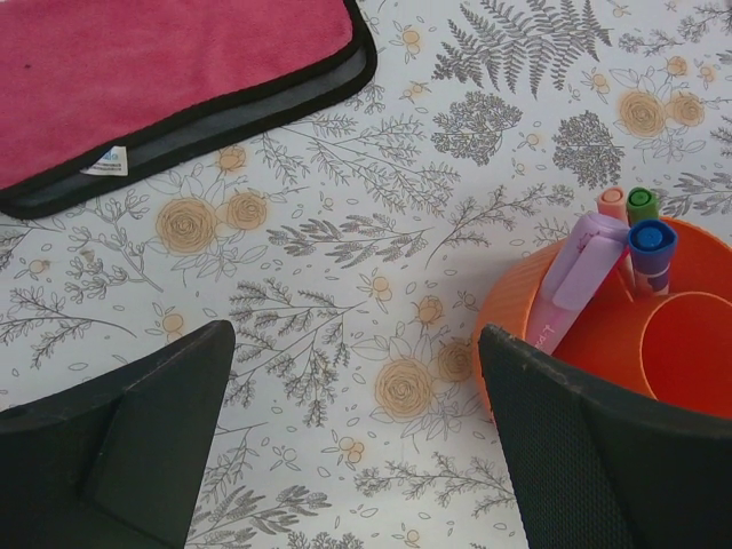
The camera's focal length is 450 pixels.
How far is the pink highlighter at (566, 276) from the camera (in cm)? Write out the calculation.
True size ≈ 2.3 cm
Opposite edges: (550, 266), (594, 293)
Size in the image = √((594 − 550)² + (293 − 266)²) = 52 px
Distance = focal length × true size ÷ size in the image = 450 × 2.3 ÷ 52 = 19.9 cm
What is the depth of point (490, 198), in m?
0.328
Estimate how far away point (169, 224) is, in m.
0.299
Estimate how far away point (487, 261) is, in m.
0.320
